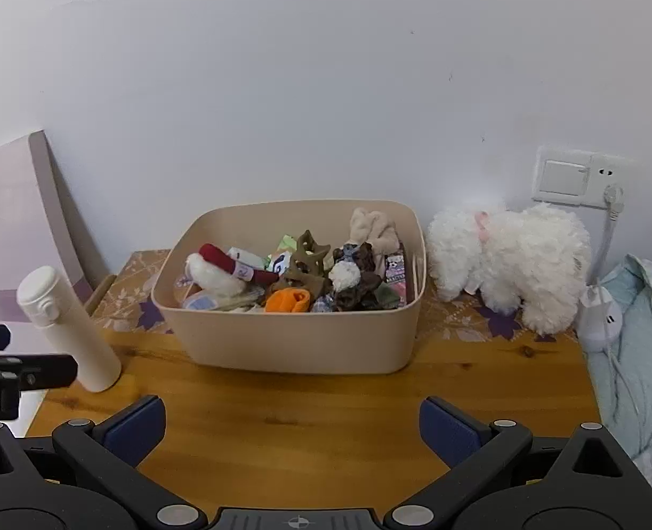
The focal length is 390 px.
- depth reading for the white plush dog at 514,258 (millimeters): 411
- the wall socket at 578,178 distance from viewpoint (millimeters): 471
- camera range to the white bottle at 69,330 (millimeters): 363
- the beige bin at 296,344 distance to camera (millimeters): 381
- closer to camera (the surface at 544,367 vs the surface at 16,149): surface at 544,367
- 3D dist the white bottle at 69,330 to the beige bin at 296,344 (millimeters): 255
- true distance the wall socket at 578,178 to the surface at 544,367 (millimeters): 281
